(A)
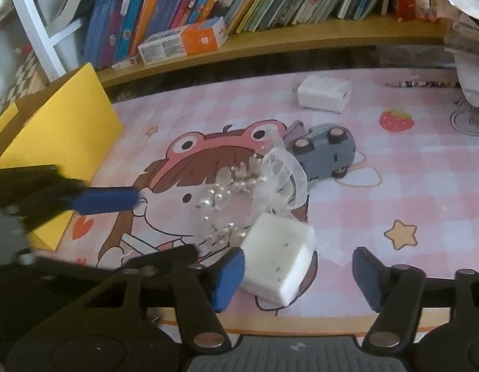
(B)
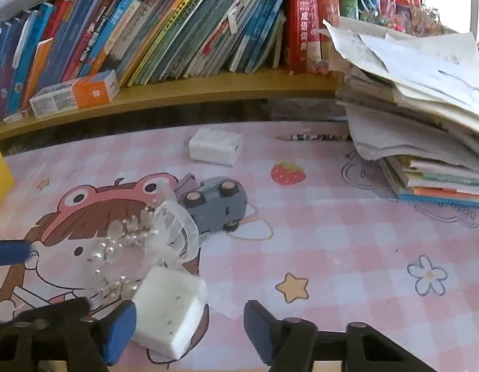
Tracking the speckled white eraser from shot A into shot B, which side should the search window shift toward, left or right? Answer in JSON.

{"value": "left"}

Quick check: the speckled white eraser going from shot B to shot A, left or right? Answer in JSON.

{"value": "right"}

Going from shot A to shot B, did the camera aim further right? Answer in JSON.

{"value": "yes"}

